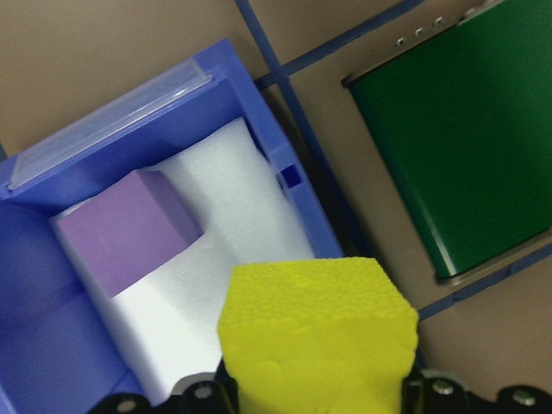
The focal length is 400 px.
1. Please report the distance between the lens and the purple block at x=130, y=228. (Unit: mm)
around 248 mm
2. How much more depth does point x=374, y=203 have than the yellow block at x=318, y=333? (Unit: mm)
around 221 mm
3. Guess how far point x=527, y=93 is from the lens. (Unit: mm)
around 261 mm
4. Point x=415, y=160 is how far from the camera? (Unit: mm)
around 266 mm
